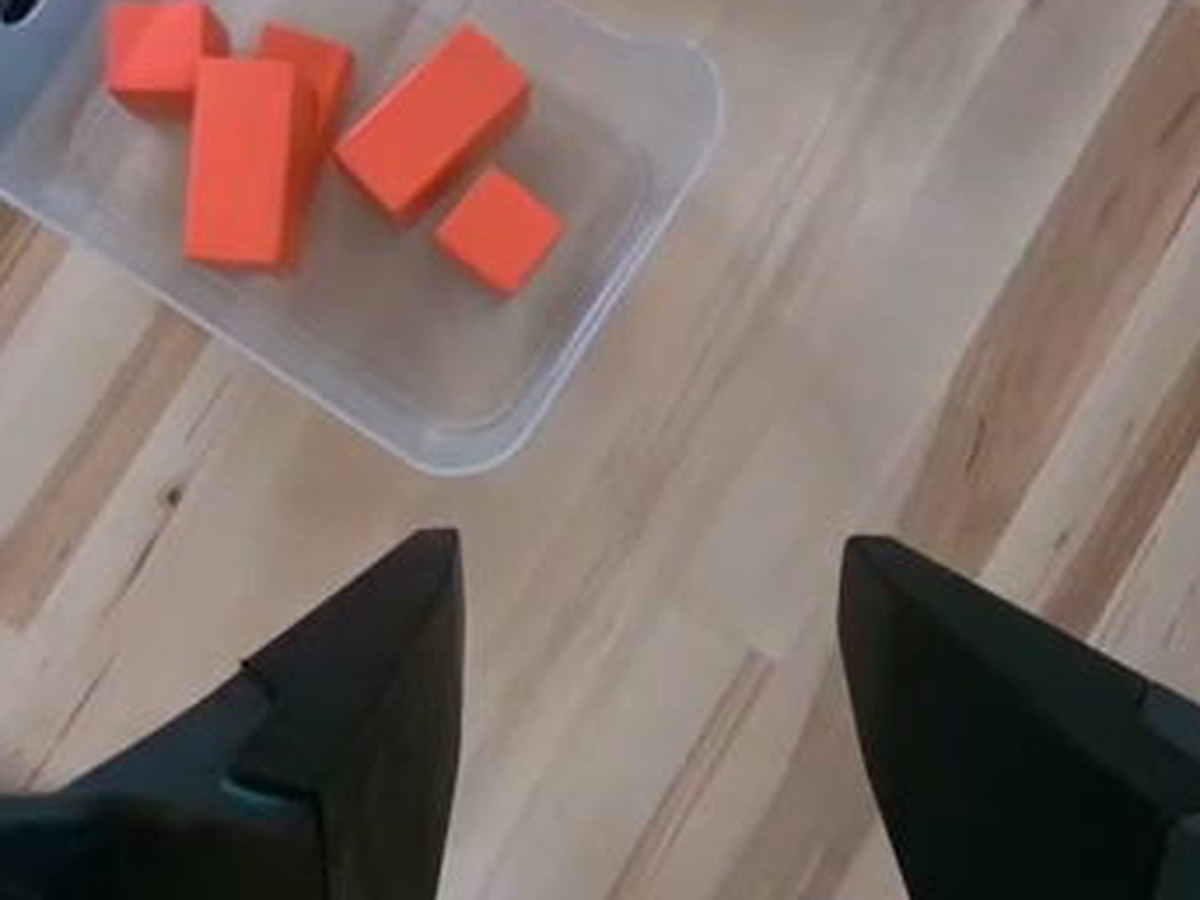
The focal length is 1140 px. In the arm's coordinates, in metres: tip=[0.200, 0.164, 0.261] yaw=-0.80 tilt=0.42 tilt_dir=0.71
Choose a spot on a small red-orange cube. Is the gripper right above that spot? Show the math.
Small red-orange cube: pixel (498, 229)
Going straight down, the gripper lands at: (591, 511)
Error right in the picture ≈ -0.030 m
Error up in the picture ≈ 0.089 m
Picture right, in the arm's axes = (cos(yaw), sin(yaw)) = (cos(-0.80), sin(-0.80)) = (0.697, -0.717)
Picture up, in the arm's axes = (-sin(yaw), cos(yaw)) = (0.717, 0.697)
Move = error right × picture right + error up × picture up = -0.030 × (0.697, -0.717) + 0.089 × (0.717, 0.697) = (0.043, 0.084) m
New position = tip + move = (0.200, 0.164) + (0.043, 0.084) = (0.243, 0.248) m
Distance to move = √(0.043² + 0.084²) = 0.094 m
Lined up (within 0.02 m)? 0.094 ≥ 0.02, so no
